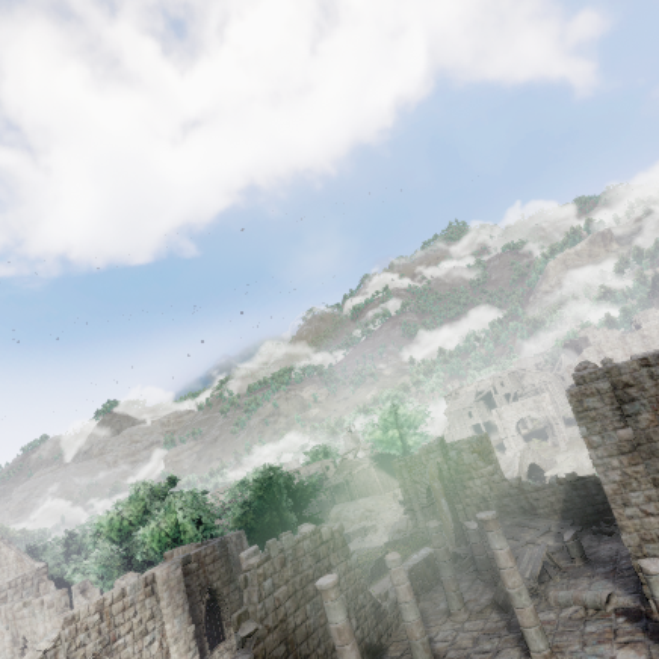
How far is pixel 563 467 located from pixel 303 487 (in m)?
31.7

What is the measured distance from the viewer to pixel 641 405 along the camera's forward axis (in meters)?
14.5

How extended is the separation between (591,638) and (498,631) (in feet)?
10.4

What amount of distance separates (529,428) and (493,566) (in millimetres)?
56371

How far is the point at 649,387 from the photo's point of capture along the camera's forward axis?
568 inches

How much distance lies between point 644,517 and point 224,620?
2240cm

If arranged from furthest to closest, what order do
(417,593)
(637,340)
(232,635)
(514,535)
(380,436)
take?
(380,436) → (637,340) → (232,635) → (514,535) → (417,593)

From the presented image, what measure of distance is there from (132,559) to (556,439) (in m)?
49.0

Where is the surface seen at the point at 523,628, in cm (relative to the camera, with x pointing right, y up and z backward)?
(527, -808, -1345)

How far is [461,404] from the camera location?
75.4 metres

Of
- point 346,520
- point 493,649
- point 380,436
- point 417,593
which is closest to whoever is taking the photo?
point 493,649

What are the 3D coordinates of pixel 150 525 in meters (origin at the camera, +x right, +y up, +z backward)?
(-13.00, -14.25, -36.24)

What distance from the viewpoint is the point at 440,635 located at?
56.4 ft

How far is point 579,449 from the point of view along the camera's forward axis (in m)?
56.6

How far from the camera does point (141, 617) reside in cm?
2340

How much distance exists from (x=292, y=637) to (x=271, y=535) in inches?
877

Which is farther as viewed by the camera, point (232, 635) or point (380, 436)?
point (380, 436)

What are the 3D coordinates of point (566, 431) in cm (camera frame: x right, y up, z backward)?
(2975, -1284, -6095)

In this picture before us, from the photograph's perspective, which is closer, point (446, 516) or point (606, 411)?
point (606, 411)

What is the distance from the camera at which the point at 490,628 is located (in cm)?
1658

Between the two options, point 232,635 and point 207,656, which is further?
point 232,635

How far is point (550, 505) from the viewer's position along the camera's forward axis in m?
24.6

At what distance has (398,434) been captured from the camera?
78189 mm
